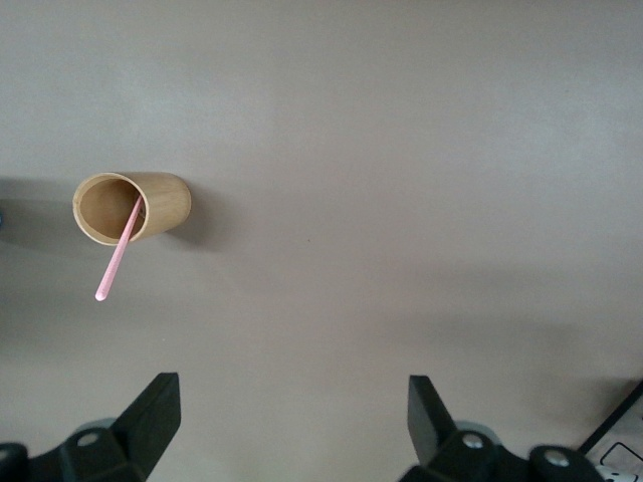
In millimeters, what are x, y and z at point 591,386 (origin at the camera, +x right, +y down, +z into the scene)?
(393, 211, 566)

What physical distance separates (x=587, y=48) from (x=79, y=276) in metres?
0.751

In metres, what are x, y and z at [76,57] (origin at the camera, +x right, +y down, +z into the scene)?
(-0.325, -0.243, 0.506)

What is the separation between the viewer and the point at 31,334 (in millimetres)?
580

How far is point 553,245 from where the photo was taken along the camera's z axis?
53.0 cm

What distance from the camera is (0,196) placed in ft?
1.782

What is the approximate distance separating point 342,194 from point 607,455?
0.552m

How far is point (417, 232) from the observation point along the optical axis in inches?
21.00

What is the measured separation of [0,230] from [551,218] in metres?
0.773

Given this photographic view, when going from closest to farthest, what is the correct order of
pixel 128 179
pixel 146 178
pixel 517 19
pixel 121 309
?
pixel 128 179 < pixel 146 178 < pixel 517 19 < pixel 121 309

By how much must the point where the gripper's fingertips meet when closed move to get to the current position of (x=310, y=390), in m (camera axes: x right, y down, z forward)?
(-0.009, 0.162, 0.418)

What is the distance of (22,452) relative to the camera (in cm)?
11.8

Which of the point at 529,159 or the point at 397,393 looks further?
the point at 397,393

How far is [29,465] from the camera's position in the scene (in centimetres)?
10.3

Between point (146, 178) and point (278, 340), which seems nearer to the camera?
point (146, 178)

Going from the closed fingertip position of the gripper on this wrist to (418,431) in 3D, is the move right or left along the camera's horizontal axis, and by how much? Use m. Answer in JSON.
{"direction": "right", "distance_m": 0.043}

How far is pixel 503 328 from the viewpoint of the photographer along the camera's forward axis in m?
0.554

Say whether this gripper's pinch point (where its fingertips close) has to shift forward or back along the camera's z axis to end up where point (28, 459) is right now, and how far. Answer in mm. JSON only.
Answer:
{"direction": "back", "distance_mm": 56}

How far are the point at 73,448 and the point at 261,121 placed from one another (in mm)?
465

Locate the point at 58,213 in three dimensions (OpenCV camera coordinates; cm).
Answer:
(-37.5, -4.1, 54.5)

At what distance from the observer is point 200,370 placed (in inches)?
22.90

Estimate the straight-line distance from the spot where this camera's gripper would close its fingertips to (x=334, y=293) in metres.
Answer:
0.390

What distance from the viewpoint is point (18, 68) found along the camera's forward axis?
511mm

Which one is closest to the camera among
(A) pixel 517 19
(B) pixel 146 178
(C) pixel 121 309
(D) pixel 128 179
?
(D) pixel 128 179

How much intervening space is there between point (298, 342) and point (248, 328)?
76 mm

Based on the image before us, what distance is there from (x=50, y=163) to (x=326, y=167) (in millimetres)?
381

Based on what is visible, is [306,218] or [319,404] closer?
[306,218]
